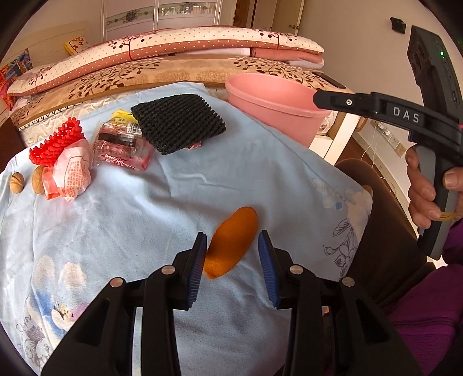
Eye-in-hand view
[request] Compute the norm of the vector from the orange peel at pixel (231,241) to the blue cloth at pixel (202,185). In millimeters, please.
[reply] 74 millimeters
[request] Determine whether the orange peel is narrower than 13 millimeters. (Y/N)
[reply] N
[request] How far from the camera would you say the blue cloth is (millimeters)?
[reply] 175 millimeters
